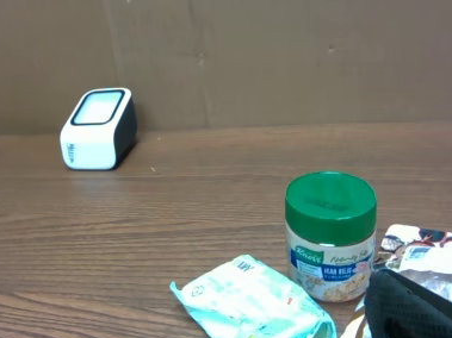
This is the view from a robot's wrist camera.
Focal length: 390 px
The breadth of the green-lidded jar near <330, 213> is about 6.0 cm.
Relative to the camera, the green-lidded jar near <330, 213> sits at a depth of 27.4 cm.
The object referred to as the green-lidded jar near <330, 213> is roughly 10.0 cm long.
